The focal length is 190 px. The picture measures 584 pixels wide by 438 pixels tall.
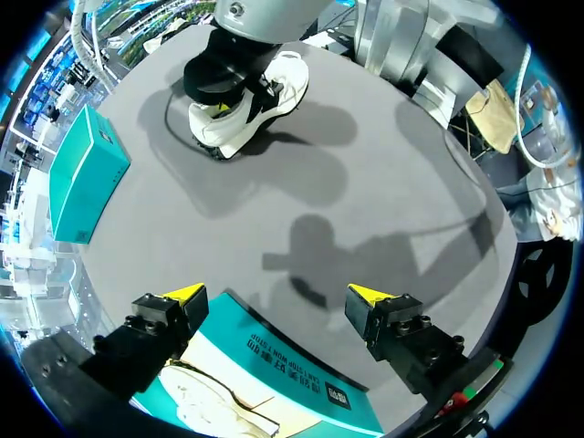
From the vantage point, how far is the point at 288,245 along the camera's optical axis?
31.6 centimetres

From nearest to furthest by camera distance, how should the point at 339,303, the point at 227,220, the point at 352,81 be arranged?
the point at 339,303 < the point at 227,220 < the point at 352,81

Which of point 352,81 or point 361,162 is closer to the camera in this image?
point 361,162

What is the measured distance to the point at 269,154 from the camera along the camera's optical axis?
344mm

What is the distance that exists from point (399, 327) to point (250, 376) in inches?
7.22

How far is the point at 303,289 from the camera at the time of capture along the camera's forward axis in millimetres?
303

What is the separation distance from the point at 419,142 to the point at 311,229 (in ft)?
1.03

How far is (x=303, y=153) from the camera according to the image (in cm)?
34.0

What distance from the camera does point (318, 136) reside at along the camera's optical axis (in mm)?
344

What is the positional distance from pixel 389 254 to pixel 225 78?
355 millimetres

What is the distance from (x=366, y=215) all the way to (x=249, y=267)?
21.9cm

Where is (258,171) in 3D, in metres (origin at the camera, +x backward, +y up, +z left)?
(-0.340, 0.086, 0.051)

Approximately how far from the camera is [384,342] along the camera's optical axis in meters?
0.06

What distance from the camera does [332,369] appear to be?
274 mm

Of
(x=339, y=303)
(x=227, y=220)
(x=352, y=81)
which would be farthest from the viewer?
(x=352, y=81)

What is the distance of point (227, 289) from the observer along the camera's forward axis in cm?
31.0

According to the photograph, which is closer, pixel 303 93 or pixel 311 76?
pixel 303 93

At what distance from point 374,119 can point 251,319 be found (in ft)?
1.49

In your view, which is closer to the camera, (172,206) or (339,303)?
(339,303)

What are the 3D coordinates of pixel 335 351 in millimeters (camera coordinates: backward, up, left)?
(-281, -240, -88)

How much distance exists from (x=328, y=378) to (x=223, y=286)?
258mm

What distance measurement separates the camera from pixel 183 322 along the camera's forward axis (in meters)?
0.07

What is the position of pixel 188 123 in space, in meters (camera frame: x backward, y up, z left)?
(-0.370, 0.223, 0.230)
